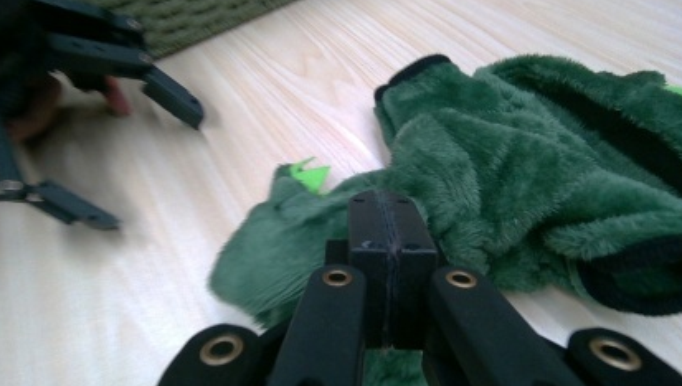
<question>What depth does the camera see the spot at pixel (192, 244) at?
a. 4.5cm
b. 9.4cm
c. 2.1cm
d. 19.8cm</question>
<answer>d</answer>
<question>Along the viewing direction, how far away is the spot at pixel (578, 324)?
a. 15.7cm
b. 31.7cm</question>
<answer>a</answer>
<question>What's nearer the camera in this picture, the spot at pixel (608, 27) or the spot at pixel (525, 170)?
a. the spot at pixel (525, 170)
b. the spot at pixel (608, 27)</question>
<answer>a</answer>
<question>Which of the spot at pixel (213, 243) or the spot at pixel (93, 167) is the shorter distance from the camera?
a. the spot at pixel (213, 243)
b. the spot at pixel (93, 167)</question>
<answer>a</answer>
<question>Compute the norm of the vector from the spot at pixel (192, 244) to the spot at pixel (93, 167).
a. 10.4cm
b. 2.2cm
c. 4.8cm</question>
<answer>a</answer>
<question>Depth estimate for the spot at pixel (212, 220), please.
a. 20.5cm
b. 43.4cm</question>
<answer>a</answer>
<question>Distance between the spot at pixel (608, 27) and the spot at pixel (212, 220) please
a. 30.8cm
b. 14.2cm</question>
<answer>a</answer>
<question>What is the direct line distance between the spot at pixel (578, 324) and the spot at pixel (525, 170)?
a. 11.8cm
b. 18.6cm
c. 7.4cm
d. 4.7cm</question>
<answer>c</answer>
